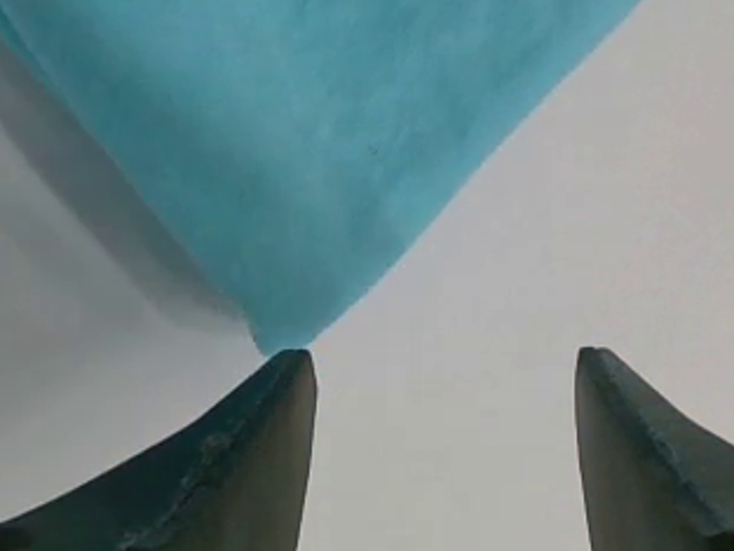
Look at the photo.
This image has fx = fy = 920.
Need depth of the spot at pixel x=235, y=97 from the camera. [m] -> 0.15 m
So how far away from us is the spot at pixel x=563, y=134 in this picture (m)? -> 0.21 m
i need the depth for the spot at pixel x=132, y=111
[m] -> 0.14 m
